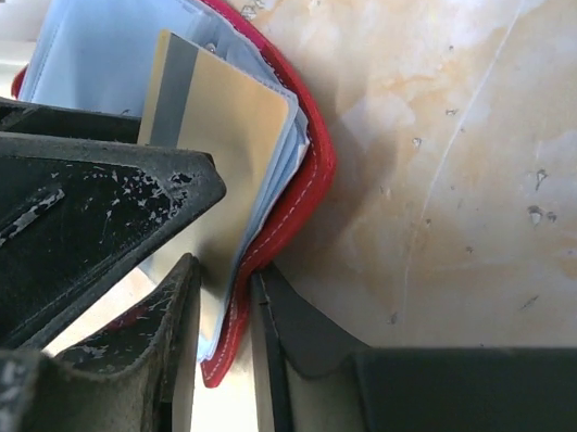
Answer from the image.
Q1. Quick one: depth of the red card holder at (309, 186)?
A1. 120 millimetres.

Q2. How far apart sideways are the gripper tips and the tan credit card, and in what direction?
A2. 3 millimetres left.

Q3. sideways move needed to align with the red card holder?
A3. 21 millimetres right.

